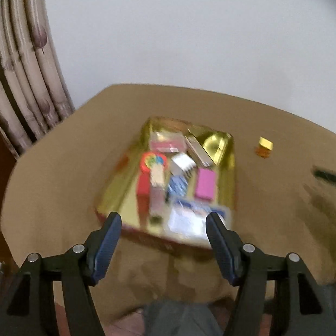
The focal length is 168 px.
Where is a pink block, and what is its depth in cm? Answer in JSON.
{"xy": [205, 183], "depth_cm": 27.2}
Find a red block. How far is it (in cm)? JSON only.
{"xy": [144, 183], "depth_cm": 25.3}
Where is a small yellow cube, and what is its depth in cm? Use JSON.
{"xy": [264, 145], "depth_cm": 32.0}
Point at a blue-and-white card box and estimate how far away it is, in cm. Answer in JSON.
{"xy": [192, 218], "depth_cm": 20.2}
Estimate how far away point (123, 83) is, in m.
0.638
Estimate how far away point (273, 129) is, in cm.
40.8
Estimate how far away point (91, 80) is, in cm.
66.7
